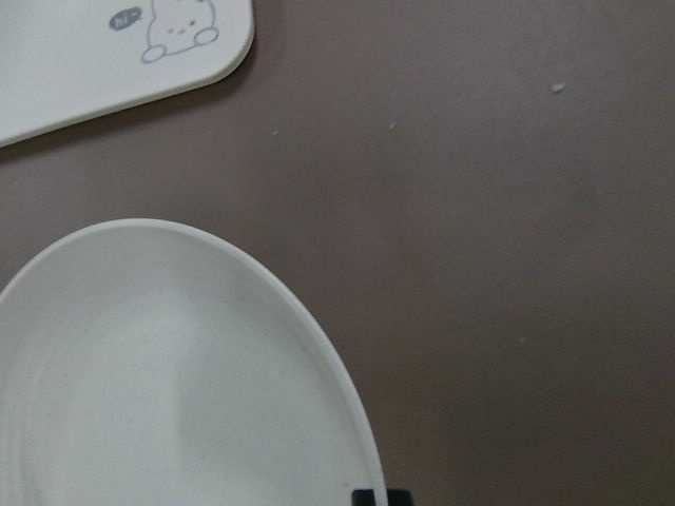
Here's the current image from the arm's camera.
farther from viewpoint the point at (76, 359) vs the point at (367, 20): point at (367, 20)
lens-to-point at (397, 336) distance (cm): 24.5
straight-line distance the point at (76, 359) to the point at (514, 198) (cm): 21.5
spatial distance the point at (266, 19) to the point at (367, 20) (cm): 6.9
